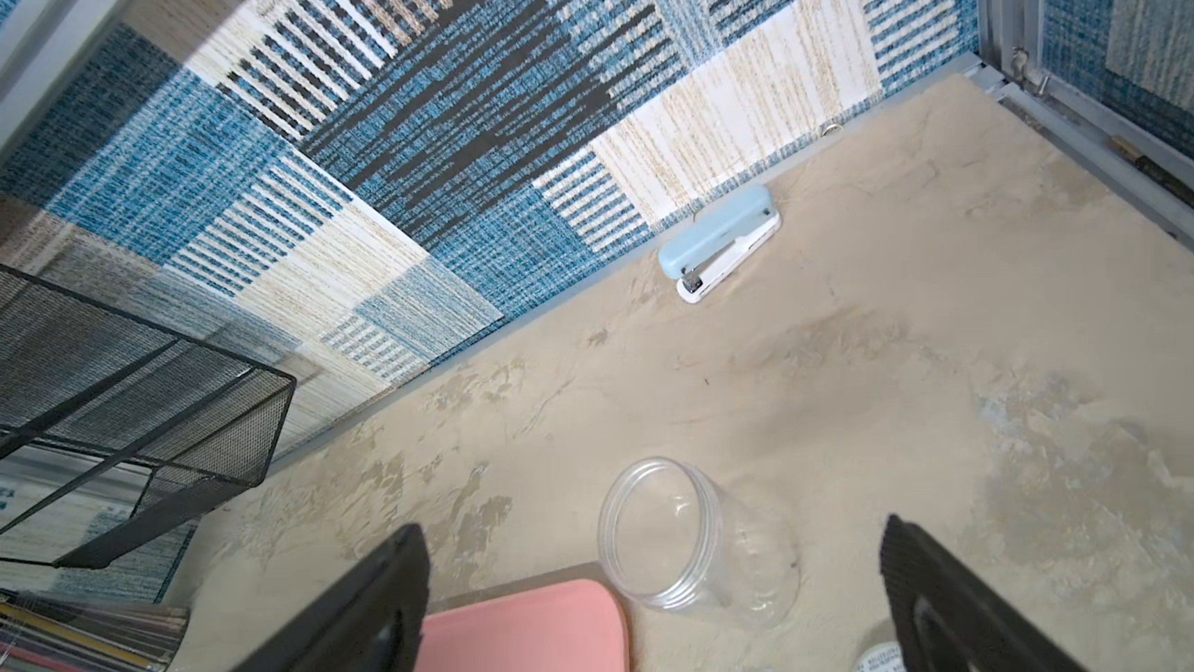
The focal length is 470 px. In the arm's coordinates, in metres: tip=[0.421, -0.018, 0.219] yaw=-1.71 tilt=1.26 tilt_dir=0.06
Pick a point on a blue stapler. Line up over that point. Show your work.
Blue stapler: at (717, 243)
Where the gripper would land: (873, 668)
Gap right in the picture ≈ -0.041 m
Gap up in the picture ≈ 0.261 m
Picture right, in the arm's axes = (cos(yaw), sin(yaw)) = (cos(-1.71), sin(-1.71)) = (-0.139, -0.990)
Picture up, in the arm's axes = (-sin(yaw), cos(yaw)) = (0.990, -0.139)
Move = gap right · picture right + gap up · picture up = -0.041 · (-0.139, -0.990) + 0.261 · (0.990, -0.139) = (0.264, 0.004) m
New position = tip + move = (0.421, -0.018) + (0.264, 0.004) = (0.685, -0.014) m
Distance to move = √(0.264² + 0.004²) = 0.264 m
Lined up already (within 0.02 m)? 0.264 ≥ 0.02, so no
